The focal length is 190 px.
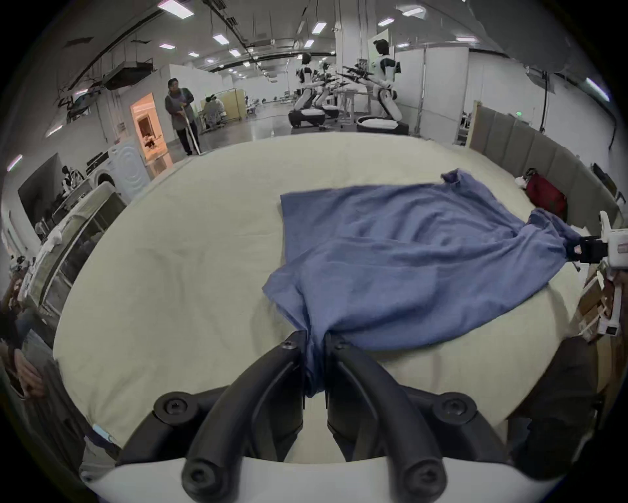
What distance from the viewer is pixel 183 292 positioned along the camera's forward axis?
23.6cm

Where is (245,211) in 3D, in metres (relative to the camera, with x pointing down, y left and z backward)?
(-0.084, 0.144, -0.365)

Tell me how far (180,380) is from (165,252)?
25.5 cm

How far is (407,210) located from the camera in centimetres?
32.0

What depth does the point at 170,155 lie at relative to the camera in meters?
3.488

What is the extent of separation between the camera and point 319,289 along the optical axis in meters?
0.172

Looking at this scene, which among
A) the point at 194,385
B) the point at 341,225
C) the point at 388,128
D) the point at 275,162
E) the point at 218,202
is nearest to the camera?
the point at 194,385

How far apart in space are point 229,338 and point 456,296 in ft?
0.917

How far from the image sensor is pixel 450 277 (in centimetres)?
20.6

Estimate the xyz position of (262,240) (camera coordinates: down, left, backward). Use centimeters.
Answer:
(-1.9, 8.6, -30.1)

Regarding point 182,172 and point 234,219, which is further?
point 182,172

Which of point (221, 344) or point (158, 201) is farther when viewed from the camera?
point (158, 201)

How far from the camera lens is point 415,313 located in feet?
0.551

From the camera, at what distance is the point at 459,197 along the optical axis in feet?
1.202

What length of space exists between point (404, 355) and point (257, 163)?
0.642 m

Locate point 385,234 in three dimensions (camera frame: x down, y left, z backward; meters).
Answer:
(-0.027, -0.110, -0.274)

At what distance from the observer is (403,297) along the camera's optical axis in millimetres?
170

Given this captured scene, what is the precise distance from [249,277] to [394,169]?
49.9 cm

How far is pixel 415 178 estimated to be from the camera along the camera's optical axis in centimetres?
44.4

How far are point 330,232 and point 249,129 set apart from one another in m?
4.894

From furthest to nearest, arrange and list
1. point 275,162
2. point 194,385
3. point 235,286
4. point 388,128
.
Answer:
point 388,128, point 275,162, point 235,286, point 194,385

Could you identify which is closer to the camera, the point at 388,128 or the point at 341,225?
the point at 341,225

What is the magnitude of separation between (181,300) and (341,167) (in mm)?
494
